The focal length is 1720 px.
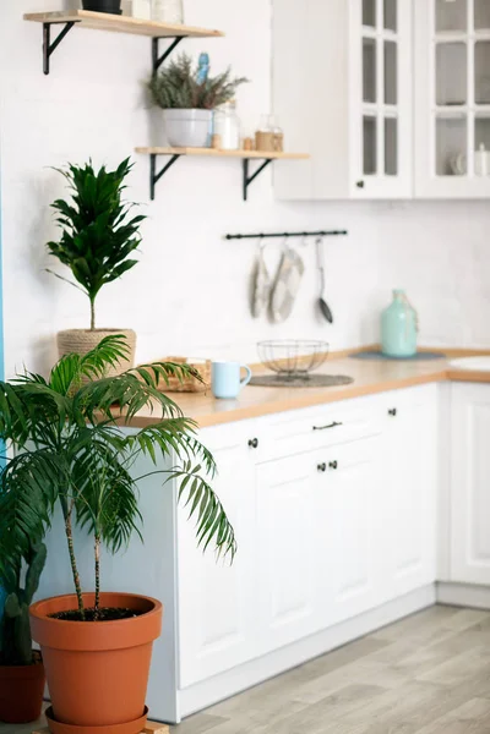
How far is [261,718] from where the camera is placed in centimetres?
470

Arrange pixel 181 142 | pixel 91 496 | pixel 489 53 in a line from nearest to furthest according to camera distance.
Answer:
pixel 91 496 < pixel 181 142 < pixel 489 53

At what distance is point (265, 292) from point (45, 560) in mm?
1697

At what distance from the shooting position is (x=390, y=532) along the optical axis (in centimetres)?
578

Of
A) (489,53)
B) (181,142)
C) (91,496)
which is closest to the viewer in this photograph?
(91,496)

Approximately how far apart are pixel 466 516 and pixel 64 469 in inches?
89.3

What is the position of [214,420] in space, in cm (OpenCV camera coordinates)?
(-8, 14, 465)

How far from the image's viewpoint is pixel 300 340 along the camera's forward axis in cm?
616

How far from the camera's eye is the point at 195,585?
183 inches

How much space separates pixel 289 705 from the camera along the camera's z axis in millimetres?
4835

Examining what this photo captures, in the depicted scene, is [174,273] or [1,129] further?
[174,273]

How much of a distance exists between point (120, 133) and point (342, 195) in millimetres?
1102

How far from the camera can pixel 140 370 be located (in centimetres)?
432

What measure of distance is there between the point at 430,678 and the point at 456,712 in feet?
1.20

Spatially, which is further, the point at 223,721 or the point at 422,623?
the point at 422,623

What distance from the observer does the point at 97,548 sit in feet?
14.1

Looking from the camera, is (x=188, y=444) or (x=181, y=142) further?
(x=181, y=142)

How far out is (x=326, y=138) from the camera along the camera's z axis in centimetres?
611

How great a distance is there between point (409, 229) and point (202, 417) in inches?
101

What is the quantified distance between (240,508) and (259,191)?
164 centimetres

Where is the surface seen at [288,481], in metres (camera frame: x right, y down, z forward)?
(0.13, 0.34, 5.11)

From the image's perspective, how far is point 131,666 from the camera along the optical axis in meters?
4.23

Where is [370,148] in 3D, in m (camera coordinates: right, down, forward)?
(0.45, -0.79, 6.18)
